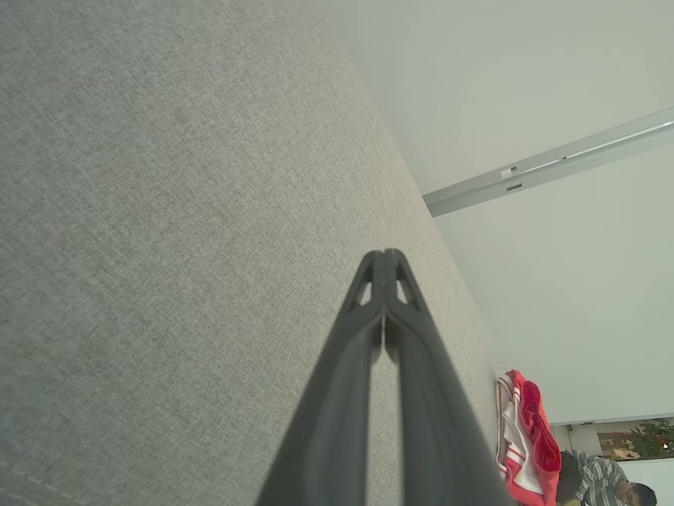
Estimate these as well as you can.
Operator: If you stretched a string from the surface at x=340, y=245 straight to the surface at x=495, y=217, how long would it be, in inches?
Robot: 26.6 in
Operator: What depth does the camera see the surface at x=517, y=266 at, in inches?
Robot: 34.5 in
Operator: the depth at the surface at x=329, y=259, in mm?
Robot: 258 mm
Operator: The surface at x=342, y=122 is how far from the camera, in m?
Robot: 0.330 m
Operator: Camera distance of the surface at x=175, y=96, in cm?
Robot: 18.6 cm
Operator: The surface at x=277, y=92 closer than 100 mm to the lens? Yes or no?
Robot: no
